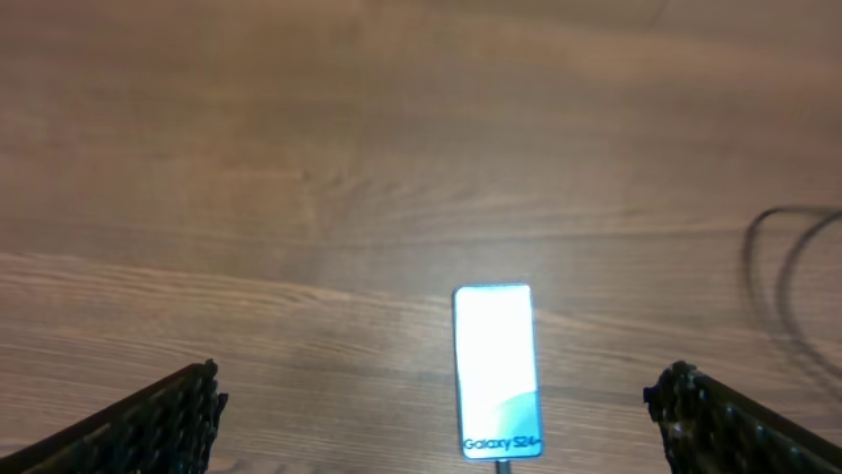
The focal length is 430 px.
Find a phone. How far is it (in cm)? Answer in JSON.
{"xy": [501, 429], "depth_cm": 39.2}
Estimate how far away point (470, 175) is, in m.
0.469
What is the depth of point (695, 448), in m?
0.081
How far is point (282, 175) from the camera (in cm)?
45.7
